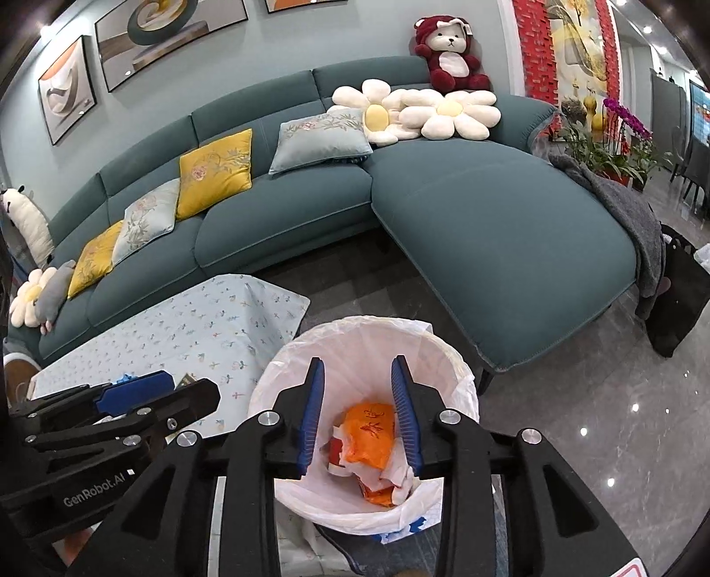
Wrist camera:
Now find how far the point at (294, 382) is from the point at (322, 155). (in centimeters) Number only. 92.2
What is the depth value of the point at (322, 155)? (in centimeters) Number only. 97.0
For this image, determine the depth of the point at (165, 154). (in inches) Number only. 43.0
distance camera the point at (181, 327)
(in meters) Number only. 0.452
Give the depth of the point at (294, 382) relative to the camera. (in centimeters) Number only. 34.0
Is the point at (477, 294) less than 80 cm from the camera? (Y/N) Y
